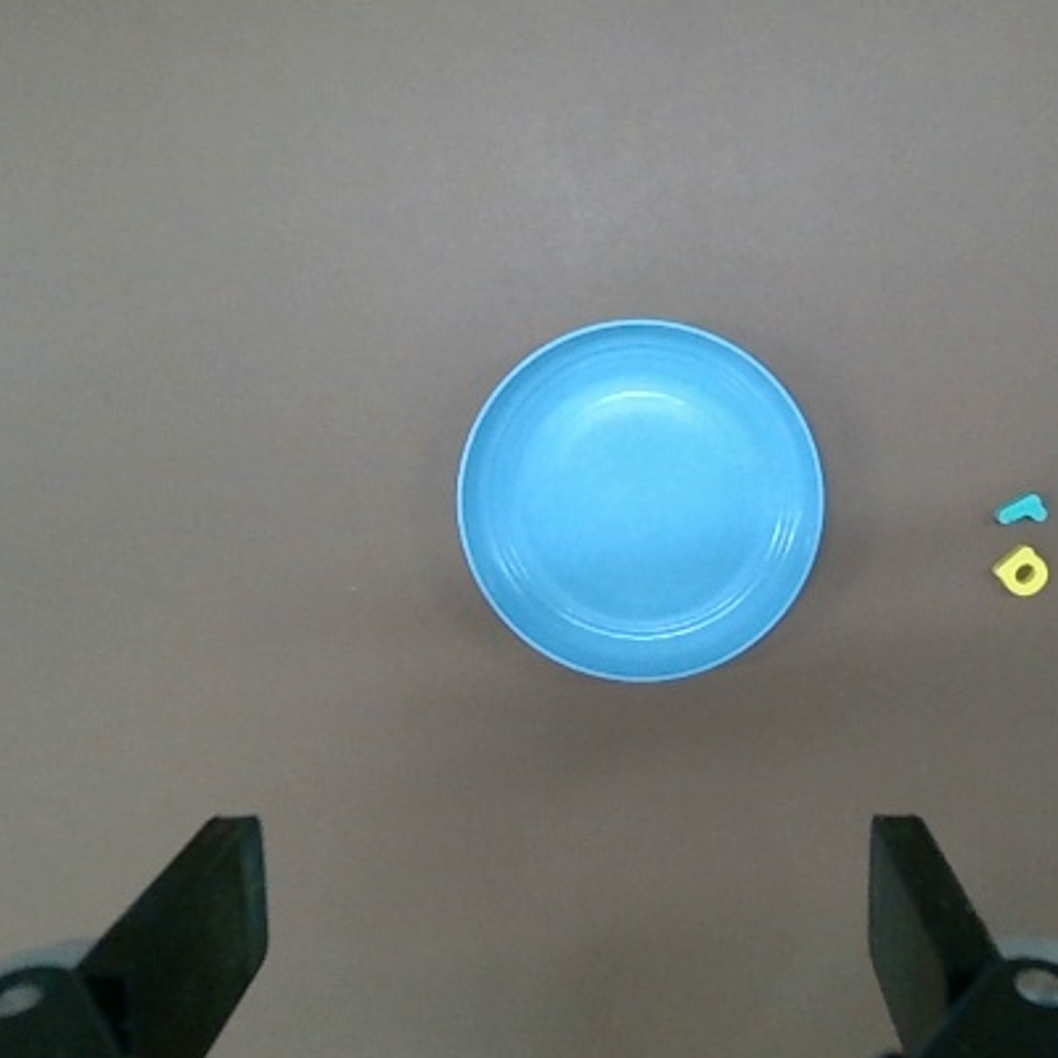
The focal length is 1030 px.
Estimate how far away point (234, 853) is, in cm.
13.8
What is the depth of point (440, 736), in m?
0.593
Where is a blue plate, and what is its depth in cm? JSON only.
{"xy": [641, 503], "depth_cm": 57.0}
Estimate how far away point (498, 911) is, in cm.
60.4
